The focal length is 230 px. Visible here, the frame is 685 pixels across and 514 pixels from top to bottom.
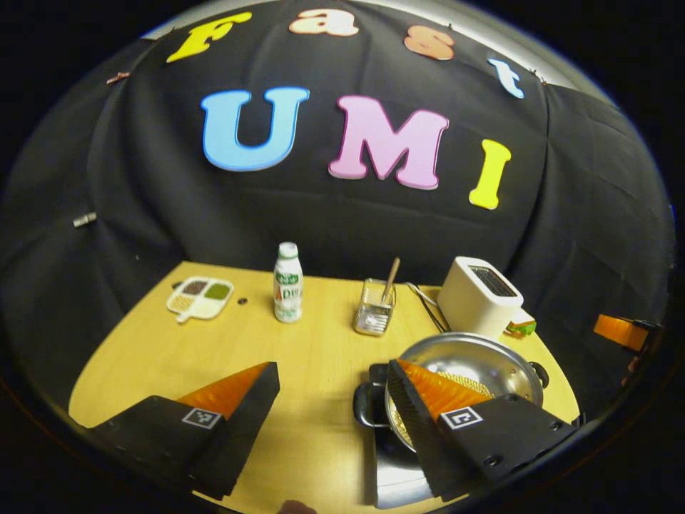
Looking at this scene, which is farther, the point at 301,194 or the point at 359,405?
the point at 301,194

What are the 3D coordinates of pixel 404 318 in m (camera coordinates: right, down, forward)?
(0.161, 0.177, 0.548)

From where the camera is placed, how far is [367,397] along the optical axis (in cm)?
27.1

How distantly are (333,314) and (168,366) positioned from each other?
40.6 centimetres

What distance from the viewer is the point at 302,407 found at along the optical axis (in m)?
0.294

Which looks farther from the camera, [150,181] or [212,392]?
[150,181]

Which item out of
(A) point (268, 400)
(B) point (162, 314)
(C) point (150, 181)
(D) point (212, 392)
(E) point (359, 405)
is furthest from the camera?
(C) point (150, 181)

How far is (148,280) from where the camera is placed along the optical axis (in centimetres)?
62.9

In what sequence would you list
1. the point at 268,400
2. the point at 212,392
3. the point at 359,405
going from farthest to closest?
the point at 359,405
the point at 268,400
the point at 212,392

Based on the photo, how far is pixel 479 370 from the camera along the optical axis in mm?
320

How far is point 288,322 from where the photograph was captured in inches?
19.32

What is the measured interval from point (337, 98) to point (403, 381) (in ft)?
2.439

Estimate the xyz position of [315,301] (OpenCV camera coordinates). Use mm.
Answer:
(-70, 133, 587)

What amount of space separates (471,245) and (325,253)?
0.530 m

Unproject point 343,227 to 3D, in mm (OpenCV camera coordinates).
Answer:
(4, -104, 698)

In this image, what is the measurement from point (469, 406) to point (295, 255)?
0.410m

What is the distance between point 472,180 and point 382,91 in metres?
0.441

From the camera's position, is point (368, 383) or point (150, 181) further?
point (150, 181)

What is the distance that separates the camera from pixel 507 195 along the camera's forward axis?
26.79 inches

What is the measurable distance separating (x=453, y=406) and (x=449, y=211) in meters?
0.737

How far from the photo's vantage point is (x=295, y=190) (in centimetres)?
64.3

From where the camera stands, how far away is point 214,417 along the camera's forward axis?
0.187 ft

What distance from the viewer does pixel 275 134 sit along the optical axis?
0.548 m
